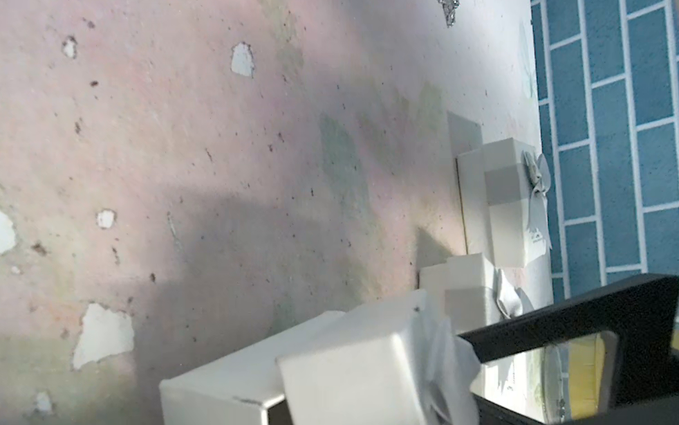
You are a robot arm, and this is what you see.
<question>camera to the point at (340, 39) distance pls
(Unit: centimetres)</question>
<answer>20.9 cm</answer>
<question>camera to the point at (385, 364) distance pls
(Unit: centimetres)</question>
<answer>8.3 cm</answer>
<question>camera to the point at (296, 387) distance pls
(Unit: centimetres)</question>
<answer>8.6 cm</answer>
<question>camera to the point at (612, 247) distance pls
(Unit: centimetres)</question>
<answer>61.7 cm</answer>
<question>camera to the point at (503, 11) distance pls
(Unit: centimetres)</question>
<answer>49.7 cm</answer>
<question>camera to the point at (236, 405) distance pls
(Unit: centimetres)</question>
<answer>8.5 cm</answer>
